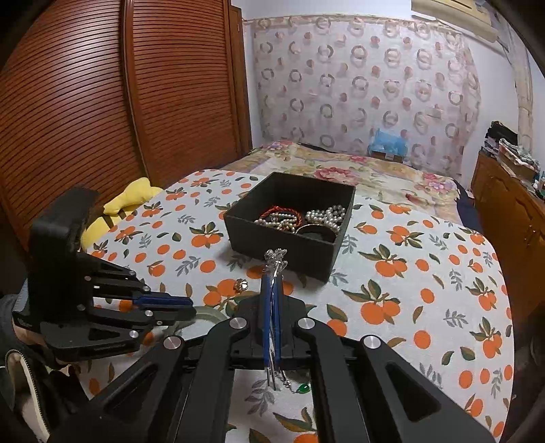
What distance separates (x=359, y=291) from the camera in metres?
0.205

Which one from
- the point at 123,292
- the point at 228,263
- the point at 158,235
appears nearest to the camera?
the point at 123,292

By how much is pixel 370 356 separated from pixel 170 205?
41.3 cm

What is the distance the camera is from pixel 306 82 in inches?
66.49

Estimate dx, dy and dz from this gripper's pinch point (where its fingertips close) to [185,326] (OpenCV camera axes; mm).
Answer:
(-89, 62, 56)

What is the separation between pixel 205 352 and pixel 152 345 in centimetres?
16.2

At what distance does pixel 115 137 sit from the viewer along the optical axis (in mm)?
653

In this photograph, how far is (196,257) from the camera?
0.867ft

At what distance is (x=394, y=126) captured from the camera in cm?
155.3

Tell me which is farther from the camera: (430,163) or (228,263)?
(430,163)

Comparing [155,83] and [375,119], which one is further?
[375,119]

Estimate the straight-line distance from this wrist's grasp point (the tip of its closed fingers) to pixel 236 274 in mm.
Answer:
118

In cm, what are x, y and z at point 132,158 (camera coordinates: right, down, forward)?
(-63.4, -32.6, 76.7)

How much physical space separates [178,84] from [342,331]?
1159 millimetres

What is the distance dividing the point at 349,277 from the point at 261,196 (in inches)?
6.48

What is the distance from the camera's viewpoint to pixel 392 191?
93.3 cm

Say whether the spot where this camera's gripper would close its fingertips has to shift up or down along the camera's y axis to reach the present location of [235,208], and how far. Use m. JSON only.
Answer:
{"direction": "up", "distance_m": 0.063}

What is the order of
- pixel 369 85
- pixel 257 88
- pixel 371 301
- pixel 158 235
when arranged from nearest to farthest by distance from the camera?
pixel 371 301, pixel 158 235, pixel 369 85, pixel 257 88

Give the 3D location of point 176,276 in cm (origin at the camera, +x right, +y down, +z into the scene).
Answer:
(-11.9, 5.8, 23.9)

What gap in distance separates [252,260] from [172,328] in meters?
0.125

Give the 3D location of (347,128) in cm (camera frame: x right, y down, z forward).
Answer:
(75.0, -99.3, 180.0)

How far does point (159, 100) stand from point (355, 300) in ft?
3.479

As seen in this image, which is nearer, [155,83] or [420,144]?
[155,83]

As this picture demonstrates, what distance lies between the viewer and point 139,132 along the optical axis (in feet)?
2.346

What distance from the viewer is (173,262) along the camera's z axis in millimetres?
259

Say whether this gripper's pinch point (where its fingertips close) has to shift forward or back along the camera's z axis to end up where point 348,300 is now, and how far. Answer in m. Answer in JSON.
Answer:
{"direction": "forward", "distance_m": 0.069}

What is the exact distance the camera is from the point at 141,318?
0.136 meters
